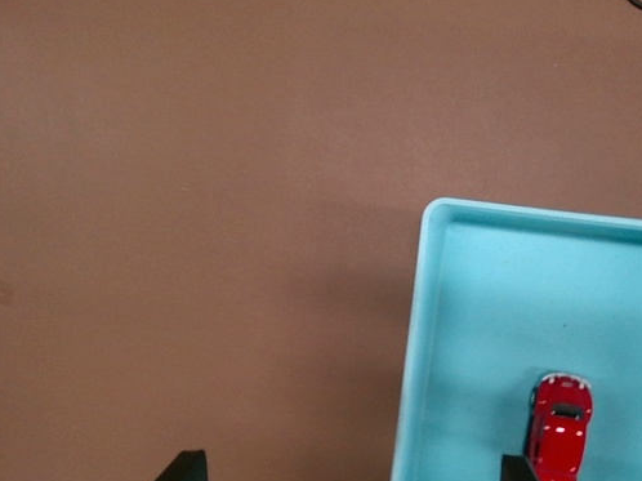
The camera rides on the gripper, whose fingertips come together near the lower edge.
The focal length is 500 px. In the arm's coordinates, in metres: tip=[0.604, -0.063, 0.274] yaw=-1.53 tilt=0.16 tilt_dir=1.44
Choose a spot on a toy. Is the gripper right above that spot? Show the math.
Toy: pixel (561, 435)
Where the gripper would land: (414, 351)
Offset right in the picture ≈ 0.108 m
Offset up in the picture ≈ -0.078 m
Picture right, in the arm's axes = (cos(yaw), sin(yaw)) = (cos(-1.53), sin(-1.53)) = (0.041, -0.999)
Picture up, in the arm's axes = (-sin(yaw), cos(yaw)) = (0.999, 0.041)
Move = offset right · picture right + offset up · picture up = 0.108 · (0.041, -0.999) + (-0.078) · (0.999, 0.041) = (-0.073, -0.111) m
Target = tip + move = (0.604, -0.063) + (-0.073, -0.111) = (0.531, -0.174) m
Length of the move = √((-0.073)² + (-0.111)²) = 0.133 m
Lined up (within 0.02 m)? 0.133 ≥ 0.02, so no
